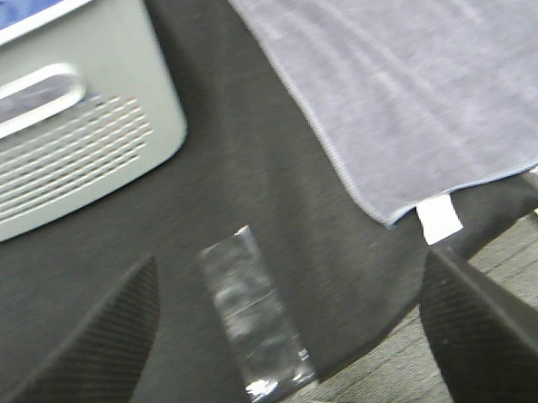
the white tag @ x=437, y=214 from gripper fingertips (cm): 28
